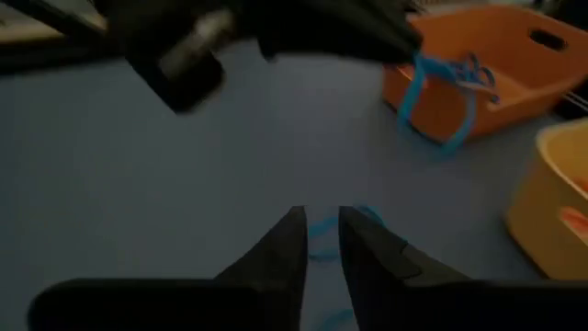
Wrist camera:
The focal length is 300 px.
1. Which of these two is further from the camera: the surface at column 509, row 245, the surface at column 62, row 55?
the surface at column 62, row 55
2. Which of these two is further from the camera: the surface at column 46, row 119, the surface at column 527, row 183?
the surface at column 46, row 119
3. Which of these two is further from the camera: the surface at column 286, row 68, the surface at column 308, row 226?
the surface at column 286, row 68
